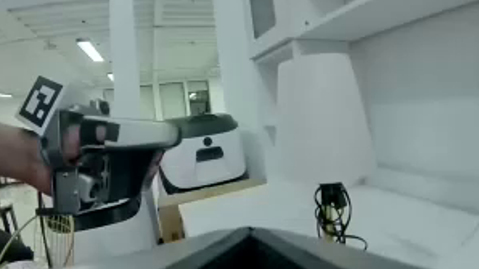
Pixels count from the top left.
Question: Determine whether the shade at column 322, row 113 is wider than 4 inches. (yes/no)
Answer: yes

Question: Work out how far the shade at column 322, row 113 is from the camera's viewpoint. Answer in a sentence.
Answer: The shade at column 322, row 113 sits 31.6 centimetres from the camera.

